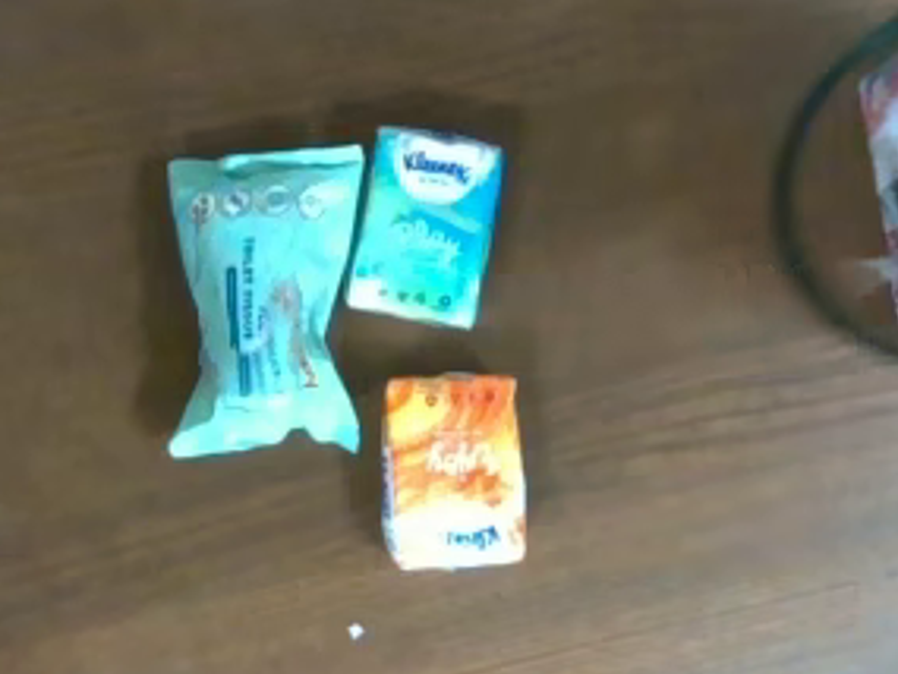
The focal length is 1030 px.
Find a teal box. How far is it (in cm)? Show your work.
Location: (439, 174)
Opposite edges: (409, 316), (445, 137)
Size in the image = sqrt((445 - 409)^2 + (316 - 137)^2) = 183 px
Actual size ≈ 7.4 cm
Distance = focal length * actual size / size in the image = 1030 * 7.4 / 183 = 41.7 cm
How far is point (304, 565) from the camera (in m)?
0.42
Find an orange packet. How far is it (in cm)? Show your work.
Location: (452, 426)
Opposite edges: (455, 376), (455, 568)
Size in the image = 568 - 376 = 192 px
Actual size ≈ 7.6 cm
Distance = focal length * actual size / size in the image = 1030 * 7.6 / 192 = 40.8 cm
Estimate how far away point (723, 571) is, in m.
0.44
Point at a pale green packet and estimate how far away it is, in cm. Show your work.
Location: (263, 206)
Opposite edges: (267, 152), (267, 445)
Size in the image = 445 - 152 = 293 px
Actual size ≈ 11.6 cm
Distance = focal length * actual size / size in the image = 1030 * 11.6 / 293 = 40.8 cm
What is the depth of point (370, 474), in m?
0.43
